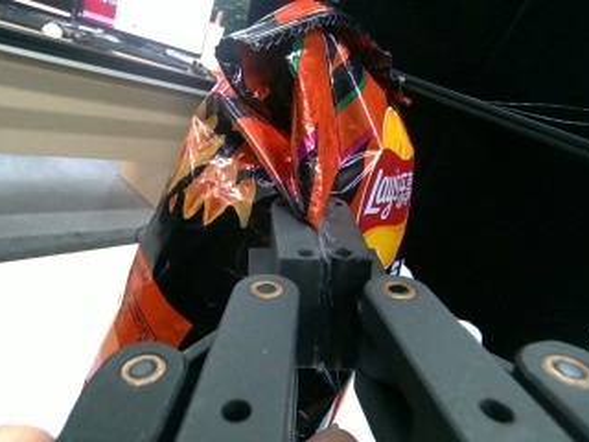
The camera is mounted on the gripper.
[request] Depth estimate for pixel (523, 314), please. Use millimeters.
[reply] 1193
[request] Depth estimate for pixel (345, 232), please. Use millimeters.
[reply] 96
[request] Depth estimate for pixel (564, 78), please. Use millimeters.
[reply] 1077
[request] Depth estimate for pixel (420, 334), please. Use millimeters.
[reply] 65
[request] Depth estimate for pixel (129, 157), please. Use millimeters.
[reply] 1725
[request] Depth estimate for pixel (578, 159), please. Use millimeters.
[reply] 1067
[request] Please estimate how far pixel (345, 232) lies from pixel (129, 157). Use millimeters.
[reply] 1814
